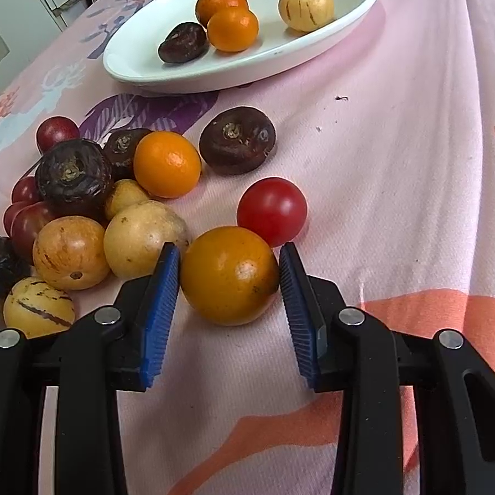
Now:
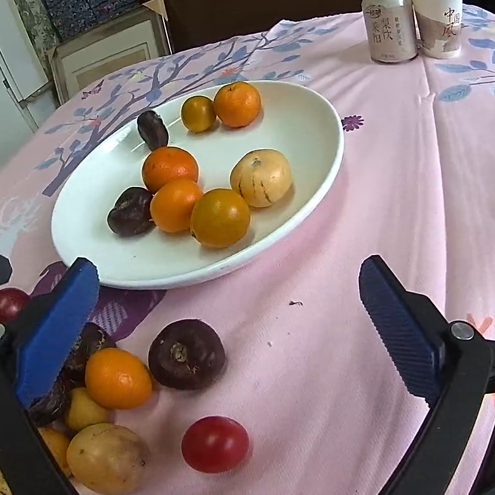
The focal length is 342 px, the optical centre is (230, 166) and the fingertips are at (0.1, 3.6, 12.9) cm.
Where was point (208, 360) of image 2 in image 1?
[261, 135]
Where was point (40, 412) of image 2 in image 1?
[79, 195]
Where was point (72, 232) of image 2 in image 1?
[124, 63]
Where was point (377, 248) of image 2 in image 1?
[415, 60]
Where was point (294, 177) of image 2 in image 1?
[336, 10]
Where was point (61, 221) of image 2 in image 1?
[113, 56]
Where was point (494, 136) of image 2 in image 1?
out of view
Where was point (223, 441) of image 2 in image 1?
[280, 200]
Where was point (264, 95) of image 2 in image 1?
out of view
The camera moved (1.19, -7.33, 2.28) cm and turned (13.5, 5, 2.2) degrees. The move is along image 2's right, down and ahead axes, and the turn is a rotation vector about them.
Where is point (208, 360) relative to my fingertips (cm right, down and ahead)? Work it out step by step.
Same point in image 1: (261, 135)
Lens distortion: too large to triangulate
Estimated depth ~ 15.0 cm
Right of the camera ~ -1.1 cm
Down from the camera ~ 9.7 cm
From the fingertips = (right, down, depth) - fingertips = (-1.1, 9.7, 15.0) - (0.1, 3.6, 12.9) = (-1.2, 6.1, 2.1) cm
Between the fingers? no
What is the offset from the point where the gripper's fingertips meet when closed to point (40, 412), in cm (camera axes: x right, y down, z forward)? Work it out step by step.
Same point in image 1: (79, 195)
Lens distortion: too large to triangulate
Estimated depth ~ 12.1 cm
Right of the camera ~ -9.9 cm
Down from the camera ~ 12.7 cm
From the fingertips = (right, down, depth) - fingertips = (-9.9, 12.7, 12.1) - (0.1, 3.6, 12.9) = (-10.0, 9.1, -0.8) cm
Between the fingers? no
